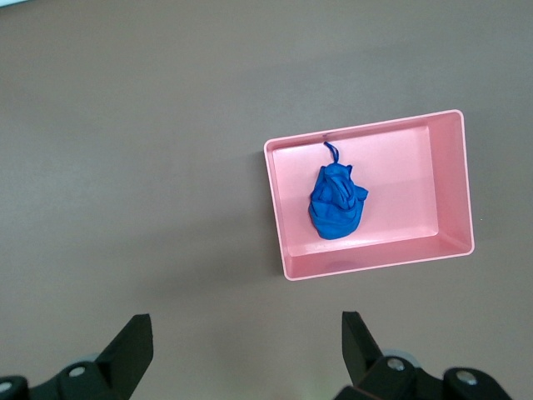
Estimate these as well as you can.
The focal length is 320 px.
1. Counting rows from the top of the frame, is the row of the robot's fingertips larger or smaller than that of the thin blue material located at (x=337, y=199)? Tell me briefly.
The row number is larger for the robot's fingertips.
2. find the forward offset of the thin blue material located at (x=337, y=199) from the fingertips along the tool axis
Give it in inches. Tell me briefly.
Approximately 16.7 inches.
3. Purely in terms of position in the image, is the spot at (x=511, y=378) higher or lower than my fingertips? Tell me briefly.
The spot at (x=511, y=378) is lower in the image.
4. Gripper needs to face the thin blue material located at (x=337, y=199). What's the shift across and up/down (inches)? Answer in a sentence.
Correction is 5.5 inches right and 0.5 inches up.
